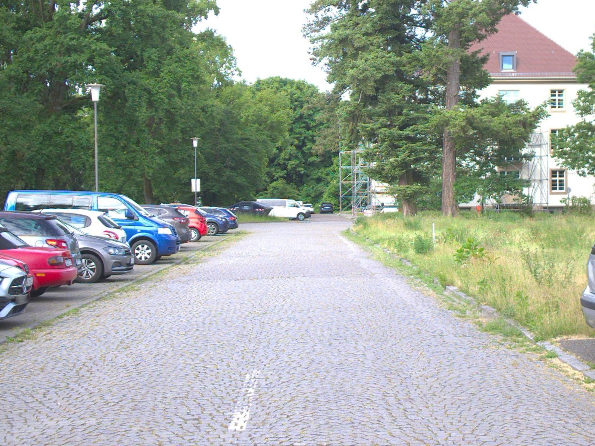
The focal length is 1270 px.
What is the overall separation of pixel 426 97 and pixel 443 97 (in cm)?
383

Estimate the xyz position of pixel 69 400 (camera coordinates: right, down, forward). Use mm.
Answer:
(-1803, 1396, 10082)

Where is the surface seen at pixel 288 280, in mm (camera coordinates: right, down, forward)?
(-171, 1119, 24904)

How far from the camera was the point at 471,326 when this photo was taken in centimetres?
1609

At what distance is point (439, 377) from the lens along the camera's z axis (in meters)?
11.2

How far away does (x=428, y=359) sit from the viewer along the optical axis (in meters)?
12.4

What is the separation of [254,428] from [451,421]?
4.57 ft

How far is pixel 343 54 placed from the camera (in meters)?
74.1

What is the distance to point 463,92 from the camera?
74.5m

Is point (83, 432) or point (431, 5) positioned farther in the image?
point (431, 5)

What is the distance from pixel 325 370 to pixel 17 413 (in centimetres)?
308

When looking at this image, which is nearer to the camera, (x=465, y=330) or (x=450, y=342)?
(x=450, y=342)

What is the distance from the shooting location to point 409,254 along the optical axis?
35.8 metres

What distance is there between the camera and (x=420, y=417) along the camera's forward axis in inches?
356

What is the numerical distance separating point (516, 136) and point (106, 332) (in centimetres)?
6096

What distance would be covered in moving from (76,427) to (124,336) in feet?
20.1

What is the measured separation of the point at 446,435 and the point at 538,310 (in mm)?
7731

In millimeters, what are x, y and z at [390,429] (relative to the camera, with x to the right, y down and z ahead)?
(622, 1377, 8532)

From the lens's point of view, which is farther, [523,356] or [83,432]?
[523,356]

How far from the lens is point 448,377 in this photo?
11229mm

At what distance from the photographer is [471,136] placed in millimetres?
72209

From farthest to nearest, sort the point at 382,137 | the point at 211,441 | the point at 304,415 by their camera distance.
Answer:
the point at 382,137 > the point at 304,415 > the point at 211,441

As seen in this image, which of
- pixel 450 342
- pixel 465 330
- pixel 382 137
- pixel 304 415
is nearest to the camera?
pixel 304 415
